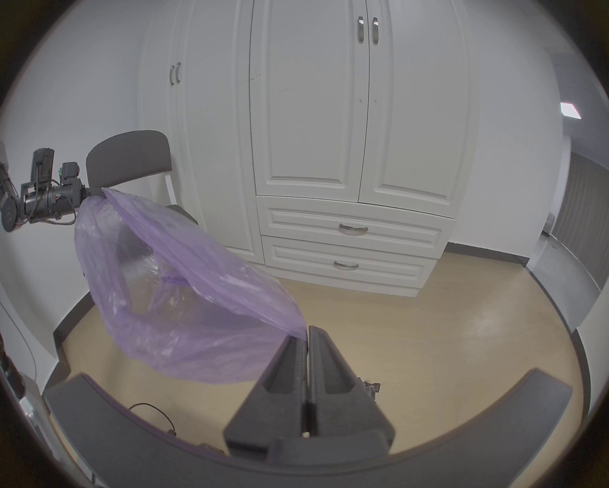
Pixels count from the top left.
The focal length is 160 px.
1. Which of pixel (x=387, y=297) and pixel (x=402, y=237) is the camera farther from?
pixel (x=387, y=297)
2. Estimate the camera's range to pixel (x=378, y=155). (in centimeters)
46.5
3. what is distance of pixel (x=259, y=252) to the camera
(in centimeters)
80.1
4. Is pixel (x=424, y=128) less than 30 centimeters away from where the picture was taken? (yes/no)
No
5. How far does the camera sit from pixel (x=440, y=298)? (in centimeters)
71.8
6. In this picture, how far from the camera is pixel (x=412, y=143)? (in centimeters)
41.3
